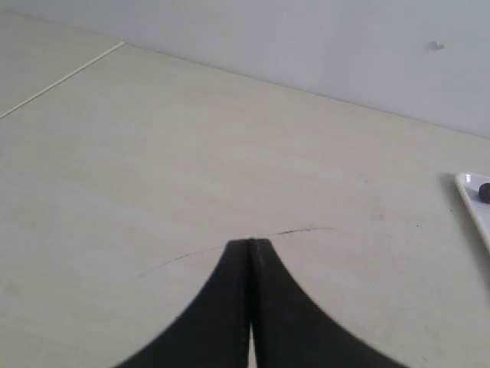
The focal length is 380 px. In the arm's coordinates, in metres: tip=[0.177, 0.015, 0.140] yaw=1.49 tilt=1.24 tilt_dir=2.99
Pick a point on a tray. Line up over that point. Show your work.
Tray: pixel (473, 205)
Spot straight below the gripper: below the image
Error right in the image ≈ 0.310 m
Error up in the image ≈ 0.248 m
Image right, in the arm's axes = (cos(yaw), sin(yaw)) = (cos(1.49), sin(1.49)) = (0.081, 0.997)
Image up, in the arm's axes = (-sin(yaw), cos(yaw)) = (-0.997, 0.081)
Move = error right * image right + error up * image up = 0.310 * (0.081, 0.997) + 0.248 * (-0.997, 0.081) = (-0.222, 0.329) m
Target = tip + move = (0.177, 0.015) + (-0.222, 0.329) = (-0.045, 0.344) m
Length of the move = sqrt((-0.222)^2 + 0.329^2) = 0.397 m
Lined up to begin with (within 0.02 m)? 0.397 >= 0.02, so no
